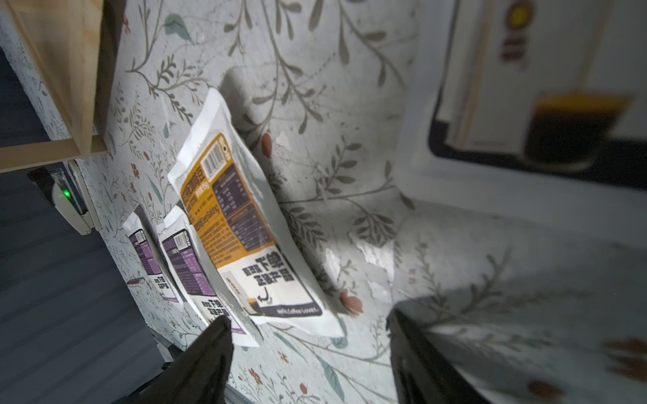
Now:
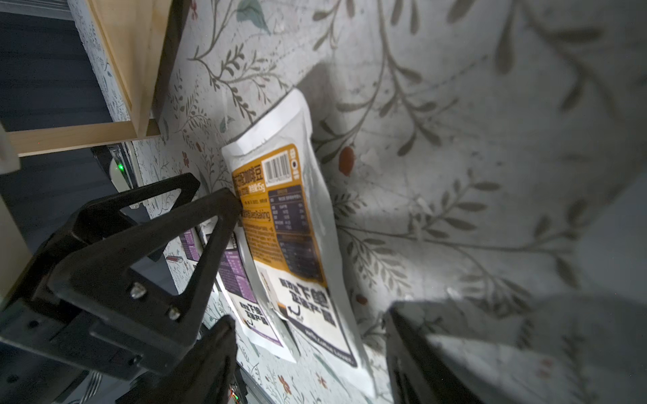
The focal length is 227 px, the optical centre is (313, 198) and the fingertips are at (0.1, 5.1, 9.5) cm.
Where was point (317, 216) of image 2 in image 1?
[253, 184]
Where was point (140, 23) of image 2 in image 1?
[71, 38]
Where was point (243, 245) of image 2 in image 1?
[197, 241]
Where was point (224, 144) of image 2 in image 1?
[170, 149]
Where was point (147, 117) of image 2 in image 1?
[90, 133]
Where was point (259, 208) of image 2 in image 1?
[208, 207]
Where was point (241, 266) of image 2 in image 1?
[197, 263]
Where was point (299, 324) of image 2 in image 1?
[269, 308]
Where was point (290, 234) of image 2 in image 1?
[237, 212]
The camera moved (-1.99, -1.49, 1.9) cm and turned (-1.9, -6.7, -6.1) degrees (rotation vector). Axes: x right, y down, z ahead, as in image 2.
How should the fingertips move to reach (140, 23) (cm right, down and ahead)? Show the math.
Match in image 1: (71, 38)
Lens distortion: small
Corrected for the turn = (71, 38) rotated by (1.9, 6.7, 6.1) degrees = (133, 22)
Shift in x = 133 - 140 = -7 px, too small to triangulate
Depth by eye ≈ 14.4 cm
Right of the camera ≈ -11.1 cm
Down from the camera ≈ -10.4 cm
From the fingertips = (right, down, depth) - fingertips = (-11.1, -10.4, 14.4) - (0.1, 5.1, 9.5) = (-11.2, -15.5, 4.9) cm
Between the fingers? no
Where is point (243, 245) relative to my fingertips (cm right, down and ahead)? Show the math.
Match in image 1: (197, 241)
Lens distortion: small
Corrected for the turn = (197, 241) rotated by (1.9, 6.7, 6.1) degrees = (226, 221)
Shift in y = 221 - 245 = -24 px
Pixels from centre = 221 - 198 = 23 px
Depth = (focal length · move down - pixels from centre · move ahead) / shift = (227 · (-1.49) - 23 · 1.9) / (-24) = (-338.23 - 43.7) / (-24) = -381.93 / (-24) = 15.9 cm
Right of the camera ≈ -4.9 cm
Down from the camera ≈ 3.1 cm
From the fingertips = (right, down, depth) - fingertips = (-4.9, 3.1, 15.9) - (0.1, 5.1, 9.5) = (-5.0, -2.0, 6.4) cm
Between the fingers? no
